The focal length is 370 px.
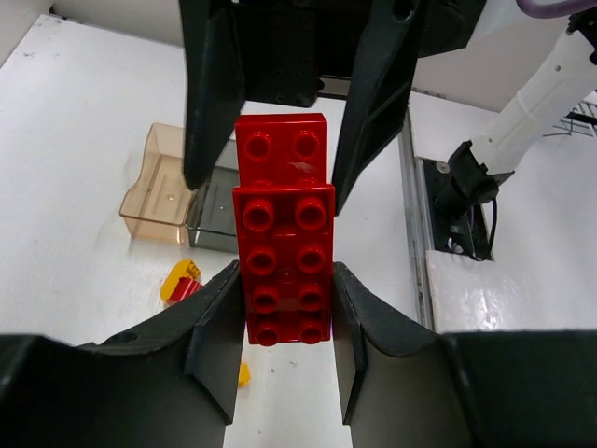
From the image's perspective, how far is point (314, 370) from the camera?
18.81 inches

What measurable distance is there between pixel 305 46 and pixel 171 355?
16.6 cm

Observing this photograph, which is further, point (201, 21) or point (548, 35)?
point (548, 35)

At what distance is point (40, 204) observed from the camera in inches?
19.36

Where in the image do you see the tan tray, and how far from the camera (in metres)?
[157,182], 0.552 metres

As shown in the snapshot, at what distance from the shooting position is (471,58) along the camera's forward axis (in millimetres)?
745

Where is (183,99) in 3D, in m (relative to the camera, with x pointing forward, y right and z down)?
(0.644, -0.209, -0.230)

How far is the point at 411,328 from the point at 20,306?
505 millimetres

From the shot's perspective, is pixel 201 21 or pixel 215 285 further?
pixel 201 21

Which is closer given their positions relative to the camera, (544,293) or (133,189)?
(133,189)

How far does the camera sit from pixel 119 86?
24.51 inches

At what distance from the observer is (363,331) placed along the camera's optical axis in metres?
0.078

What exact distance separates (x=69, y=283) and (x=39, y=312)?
4.4 centimetres

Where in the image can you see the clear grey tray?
(211, 213)

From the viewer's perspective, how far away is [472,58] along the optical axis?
745mm

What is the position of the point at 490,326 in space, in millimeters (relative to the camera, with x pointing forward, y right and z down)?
(575, 300, 154)

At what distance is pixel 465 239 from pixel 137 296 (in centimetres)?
53.3

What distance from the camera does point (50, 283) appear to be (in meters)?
0.448

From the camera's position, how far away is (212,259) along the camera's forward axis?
516 millimetres
